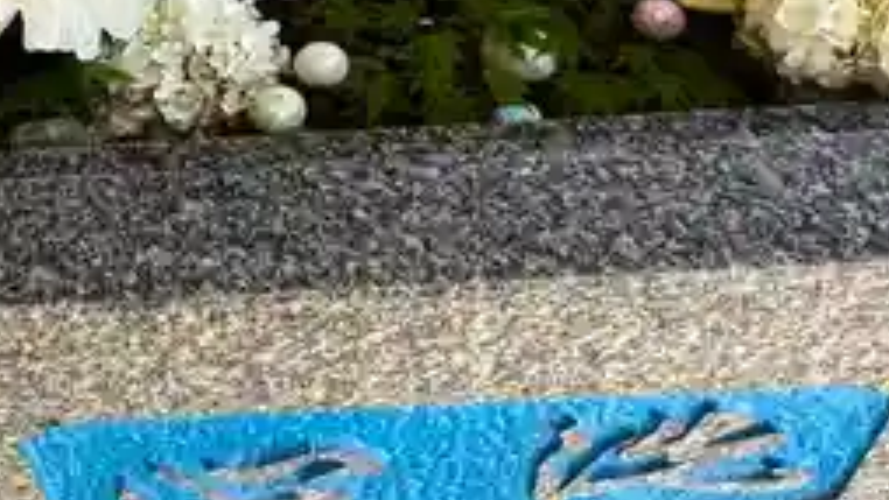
Q1. From the camera, how far is the blue painted carving?
(1) 19 cm
(2) 138 cm
(3) 36 cm
(4) 71 cm
A1. 2

Q2. How far are pixel (x=201, y=470) and the blue painted carving at (x=456, y=466) from each other?
(1) 8 cm
(2) 31 cm
(3) 16 cm
A2. 3

Q3. need distance pixel (x=390, y=417) to pixel (x=82, y=22)
(1) 31 cm
(2) 322 cm
(3) 67 cm
(4) 147 cm
A3. 1

Q4. Estimate the distance between the camera and pixel (x=82, y=22).
(1) 255 cm
(2) 503 cm
(3) 130 cm
A4. 3

Q5. How far back from the lens is pixel (x=201, y=470)?
(1) 70 cm
(2) 137 cm
(3) 97 cm
A5. 2

Q6. Is pixel (x=390, y=417) in excess of 320 cm from the lens?
(1) Yes
(2) No
A6. 2

Q7. Depth of pixel (x=750, y=319) from the viewer?
(1) 65 cm
(2) 125 cm
A7. 2

